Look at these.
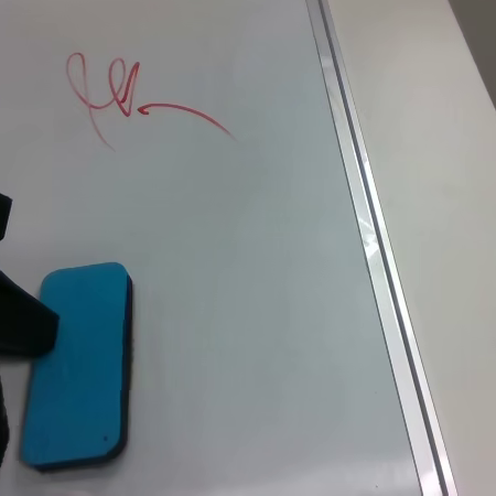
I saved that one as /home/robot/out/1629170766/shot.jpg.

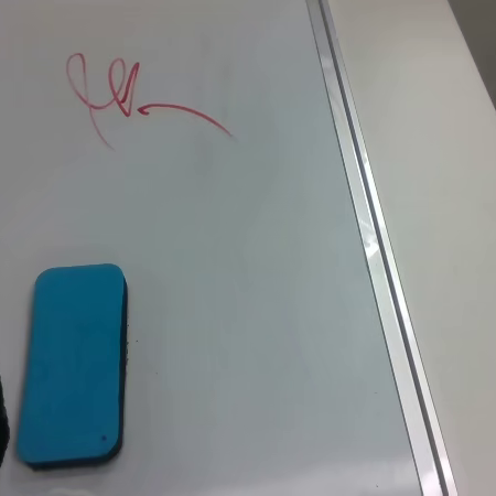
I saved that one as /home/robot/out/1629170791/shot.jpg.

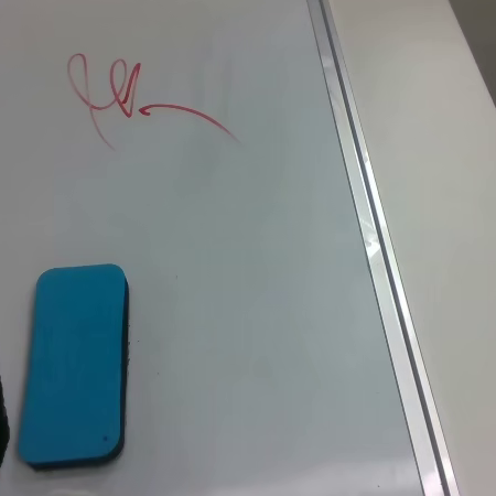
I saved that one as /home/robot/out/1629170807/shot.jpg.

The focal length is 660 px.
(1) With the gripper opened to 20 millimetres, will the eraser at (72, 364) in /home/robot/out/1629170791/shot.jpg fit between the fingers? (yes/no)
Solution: no
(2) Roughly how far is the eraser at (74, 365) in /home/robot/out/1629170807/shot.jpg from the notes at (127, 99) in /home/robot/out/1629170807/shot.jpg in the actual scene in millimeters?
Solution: approx. 232 millimetres
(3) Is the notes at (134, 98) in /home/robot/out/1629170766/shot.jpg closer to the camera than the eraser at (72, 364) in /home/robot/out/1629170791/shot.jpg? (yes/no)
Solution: no
